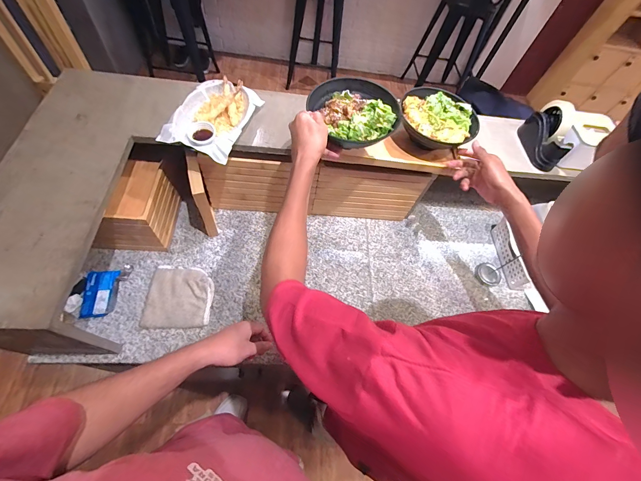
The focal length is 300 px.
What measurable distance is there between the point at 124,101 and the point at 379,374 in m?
0.780

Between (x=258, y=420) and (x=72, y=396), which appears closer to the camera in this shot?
(x=72, y=396)

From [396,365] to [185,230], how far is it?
0.712 metres

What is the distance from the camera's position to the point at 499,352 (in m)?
0.281

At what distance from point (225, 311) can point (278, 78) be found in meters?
2.298

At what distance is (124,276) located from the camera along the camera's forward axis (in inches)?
28.69

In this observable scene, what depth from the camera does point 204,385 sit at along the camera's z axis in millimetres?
1383

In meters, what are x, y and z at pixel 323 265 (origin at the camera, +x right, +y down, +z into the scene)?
(0.008, 0.067, 0.808)

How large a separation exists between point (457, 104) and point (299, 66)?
2.028m

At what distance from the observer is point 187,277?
73.3 cm

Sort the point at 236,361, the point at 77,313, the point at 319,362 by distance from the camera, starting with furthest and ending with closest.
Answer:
1. the point at 77,313
2. the point at 236,361
3. the point at 319,362

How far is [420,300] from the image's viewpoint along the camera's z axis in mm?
793

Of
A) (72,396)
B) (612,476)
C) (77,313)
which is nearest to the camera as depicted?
(612,476)

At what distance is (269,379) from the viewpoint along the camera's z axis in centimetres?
143.1

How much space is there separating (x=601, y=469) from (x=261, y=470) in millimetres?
304

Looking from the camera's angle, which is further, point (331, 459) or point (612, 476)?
point (331, 459)

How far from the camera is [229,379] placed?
1413 millimetres

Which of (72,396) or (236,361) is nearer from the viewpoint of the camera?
(72,396)

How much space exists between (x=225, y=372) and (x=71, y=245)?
42.99 inches

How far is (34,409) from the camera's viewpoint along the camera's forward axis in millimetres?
300

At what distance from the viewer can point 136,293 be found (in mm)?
717

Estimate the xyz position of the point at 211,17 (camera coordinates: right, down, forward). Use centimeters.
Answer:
(-77.3, -159.2, 212.5)

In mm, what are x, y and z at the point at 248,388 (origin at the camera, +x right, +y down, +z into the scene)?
(-341, 701, 1411)
